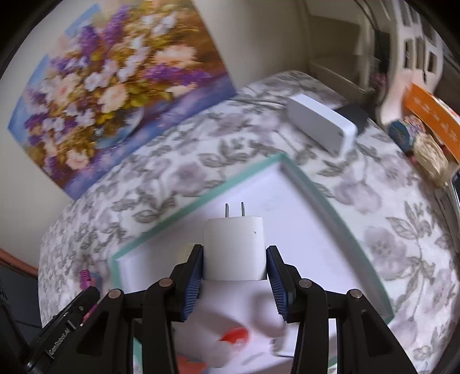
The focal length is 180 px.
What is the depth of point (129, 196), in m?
0.300
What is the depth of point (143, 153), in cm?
35.4
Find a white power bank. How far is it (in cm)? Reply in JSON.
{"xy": [328, 127], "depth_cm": 19.1}
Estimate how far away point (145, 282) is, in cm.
21.1
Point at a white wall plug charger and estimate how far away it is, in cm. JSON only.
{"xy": [235, 255], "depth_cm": 10.6}
